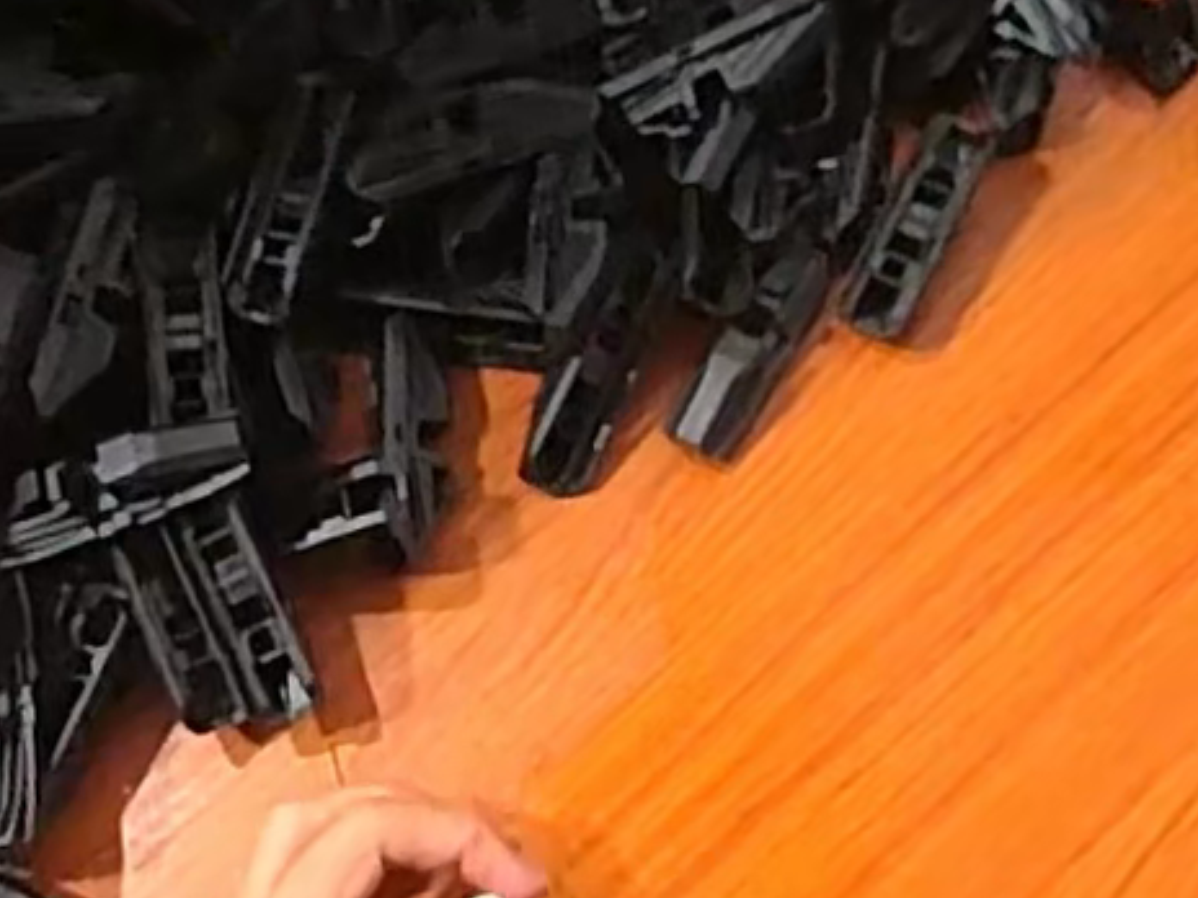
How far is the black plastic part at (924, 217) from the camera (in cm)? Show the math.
Opposite edges: (966, 123), (863, 335)
True size ≈ 6.9 cm
Apparent size = √((966 − 863)² + (335 − 123)²) = 236 px
Focal length ≈ 1580 px
Distance = focal length × true size / apparent size = 1580 × 6.9 / 236 = 46.2 cm
